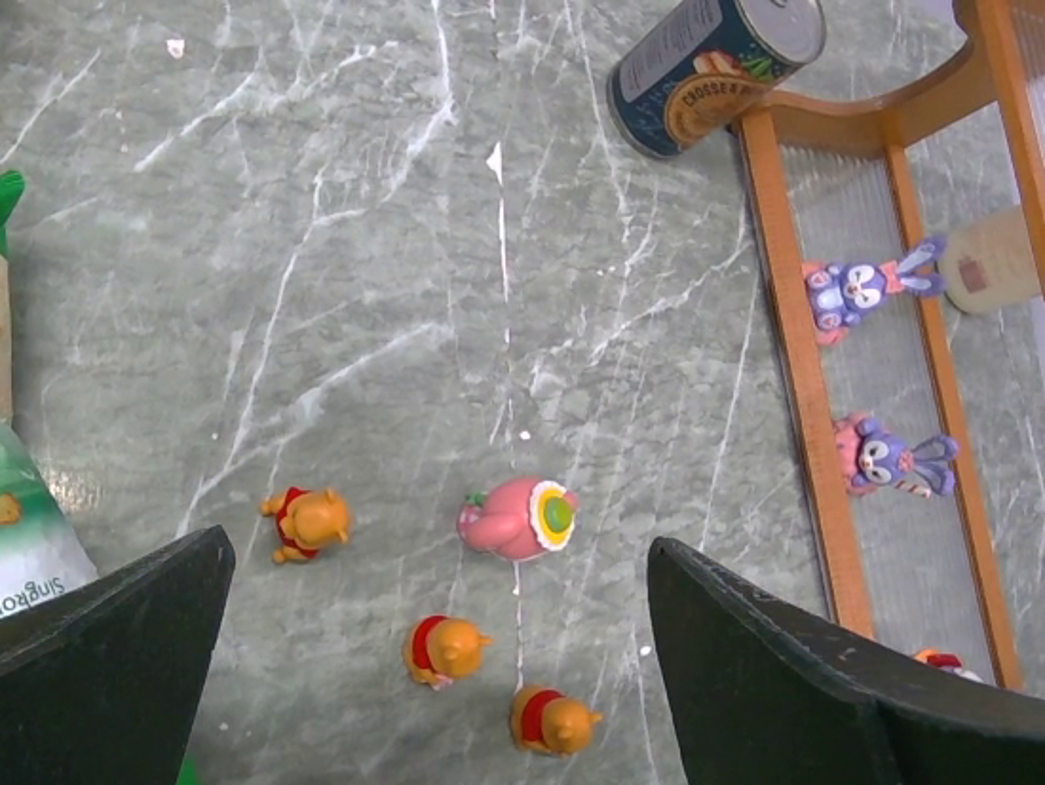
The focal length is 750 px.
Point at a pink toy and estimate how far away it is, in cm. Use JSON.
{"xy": [519, 521], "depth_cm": 33.8}
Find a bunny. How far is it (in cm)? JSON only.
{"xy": [844, 289], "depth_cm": 50.7}
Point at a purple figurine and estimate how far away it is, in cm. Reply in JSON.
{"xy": [874, 457], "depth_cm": 48.9}
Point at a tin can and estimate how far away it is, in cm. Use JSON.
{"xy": [715, 56], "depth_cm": 41.1}
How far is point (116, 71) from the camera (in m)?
0.338
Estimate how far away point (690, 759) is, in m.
0.118
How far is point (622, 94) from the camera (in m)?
0.470
